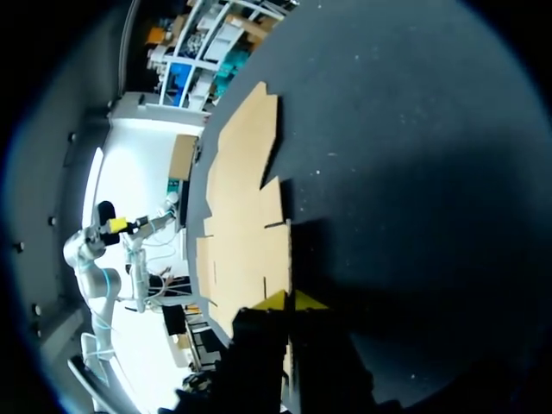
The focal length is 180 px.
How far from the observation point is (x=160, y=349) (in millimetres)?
2005

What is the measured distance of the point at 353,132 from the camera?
0.321 feet

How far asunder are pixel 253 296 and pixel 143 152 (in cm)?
363.2

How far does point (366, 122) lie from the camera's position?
9.0 centimetres

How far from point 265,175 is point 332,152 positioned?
0.280ft

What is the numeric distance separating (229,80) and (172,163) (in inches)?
66.14

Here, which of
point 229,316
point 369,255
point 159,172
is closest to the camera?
point 369,255

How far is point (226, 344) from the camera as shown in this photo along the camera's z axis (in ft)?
0.950

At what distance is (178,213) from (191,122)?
2.525 meters

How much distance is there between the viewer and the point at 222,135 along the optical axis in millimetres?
331

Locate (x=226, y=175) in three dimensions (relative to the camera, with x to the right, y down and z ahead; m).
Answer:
(-0.101, -0.074, 0.271)

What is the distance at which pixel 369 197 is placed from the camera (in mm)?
90

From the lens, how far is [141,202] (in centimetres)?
234.6

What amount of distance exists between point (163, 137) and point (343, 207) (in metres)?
3.766

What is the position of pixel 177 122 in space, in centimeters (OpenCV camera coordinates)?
(-208.5, -184.1, 251.9)

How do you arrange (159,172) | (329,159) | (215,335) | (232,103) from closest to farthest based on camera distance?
(329,159), (232,103), (215,335), (159,172)

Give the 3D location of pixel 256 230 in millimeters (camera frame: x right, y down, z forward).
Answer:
(-32, 9, 176)

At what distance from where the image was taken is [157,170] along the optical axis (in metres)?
2.519

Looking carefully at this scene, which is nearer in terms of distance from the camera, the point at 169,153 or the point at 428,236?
the point at 428,236

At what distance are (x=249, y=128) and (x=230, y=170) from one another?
2.84 inches

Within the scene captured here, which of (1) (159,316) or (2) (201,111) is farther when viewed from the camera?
(2) (201,111)

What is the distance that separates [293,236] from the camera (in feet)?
0.454
